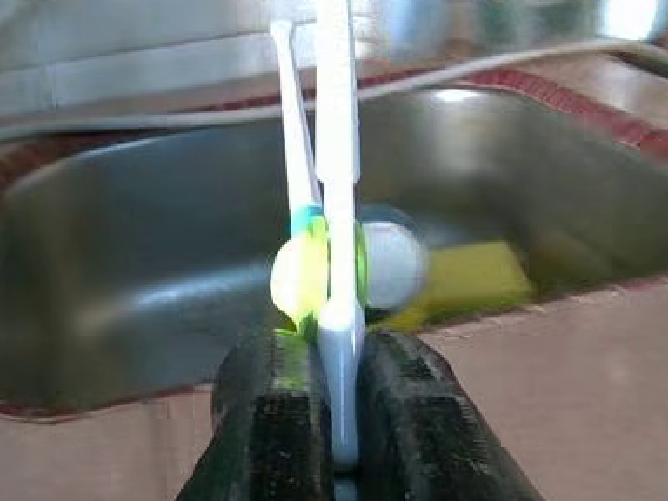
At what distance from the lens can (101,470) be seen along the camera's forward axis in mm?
210

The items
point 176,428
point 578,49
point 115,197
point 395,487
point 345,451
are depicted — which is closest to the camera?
point 395,487

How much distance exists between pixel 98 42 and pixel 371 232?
0.286m

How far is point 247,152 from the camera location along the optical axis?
0.540m

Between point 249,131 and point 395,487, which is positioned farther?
point 249,131

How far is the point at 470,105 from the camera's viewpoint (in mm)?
565

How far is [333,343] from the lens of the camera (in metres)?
0.094

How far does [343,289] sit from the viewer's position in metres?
0.096

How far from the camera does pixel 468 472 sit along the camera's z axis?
0.066 m

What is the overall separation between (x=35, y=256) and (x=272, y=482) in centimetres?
43.7

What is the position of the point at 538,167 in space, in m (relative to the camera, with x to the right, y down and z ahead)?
(0.147, -0.059, 0.531)

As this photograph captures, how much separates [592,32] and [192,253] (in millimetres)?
362

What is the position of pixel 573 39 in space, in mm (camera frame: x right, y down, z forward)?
(182, -161, 569)

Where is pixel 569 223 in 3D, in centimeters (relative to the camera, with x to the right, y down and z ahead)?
(16.3, -1.8, 50.6)

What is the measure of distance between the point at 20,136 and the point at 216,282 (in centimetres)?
18.3

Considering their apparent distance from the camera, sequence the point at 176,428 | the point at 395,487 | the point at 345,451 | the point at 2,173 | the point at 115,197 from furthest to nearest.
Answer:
the point at 115,197 > the point at 2,173 > the point at 176,428 > the point at 345,451 > the point at 395,487

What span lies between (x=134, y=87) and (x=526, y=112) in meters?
0.308

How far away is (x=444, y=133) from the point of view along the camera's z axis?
1.887ft

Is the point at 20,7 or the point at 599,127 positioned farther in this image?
the point at 20,7

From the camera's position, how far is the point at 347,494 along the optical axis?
87 mm

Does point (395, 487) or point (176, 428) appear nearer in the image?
point (395, 487)

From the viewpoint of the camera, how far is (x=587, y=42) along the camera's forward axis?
1.898ft

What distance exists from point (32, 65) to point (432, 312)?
0.362 m
